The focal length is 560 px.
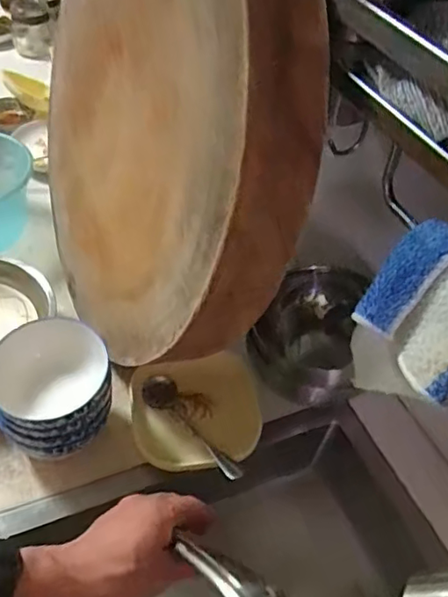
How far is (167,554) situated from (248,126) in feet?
1.096

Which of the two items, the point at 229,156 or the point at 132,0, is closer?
the point at 229,156

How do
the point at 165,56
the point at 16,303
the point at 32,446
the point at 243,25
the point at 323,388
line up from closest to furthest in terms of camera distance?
the point at 243,25 < the point at 165,56 < the point at 32,446 < the point at 323,388 < the point at 16,303

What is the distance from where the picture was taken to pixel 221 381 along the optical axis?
66.4 centimetres

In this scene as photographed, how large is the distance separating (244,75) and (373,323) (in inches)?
7.52

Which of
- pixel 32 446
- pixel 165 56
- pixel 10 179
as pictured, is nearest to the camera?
pixel 165 56

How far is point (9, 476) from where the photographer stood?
0.584 m

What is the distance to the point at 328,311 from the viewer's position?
68.2 cm

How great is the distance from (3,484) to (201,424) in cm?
22.1

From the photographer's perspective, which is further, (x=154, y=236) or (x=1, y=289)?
(x=1, y=289)

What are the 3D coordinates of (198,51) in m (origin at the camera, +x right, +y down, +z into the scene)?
(-0.019, -0.188, 0.420)

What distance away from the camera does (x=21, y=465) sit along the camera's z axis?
590 mm

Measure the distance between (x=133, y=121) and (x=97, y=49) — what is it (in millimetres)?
143

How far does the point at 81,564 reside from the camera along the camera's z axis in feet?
1.356

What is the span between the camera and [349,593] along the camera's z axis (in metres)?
0.680

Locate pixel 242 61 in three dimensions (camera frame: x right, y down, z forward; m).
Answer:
(0.012, -0.158, 0.370)

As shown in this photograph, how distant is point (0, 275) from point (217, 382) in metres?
0.320

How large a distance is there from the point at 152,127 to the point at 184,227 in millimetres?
107

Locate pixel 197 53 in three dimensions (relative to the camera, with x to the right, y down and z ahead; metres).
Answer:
(-0.021, -0.188, 0.423)

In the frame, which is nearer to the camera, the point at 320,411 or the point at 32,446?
the point at 32,446

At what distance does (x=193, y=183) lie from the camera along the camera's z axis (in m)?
0.441

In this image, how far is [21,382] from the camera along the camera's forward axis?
57.2cm

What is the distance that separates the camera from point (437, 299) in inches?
14.73
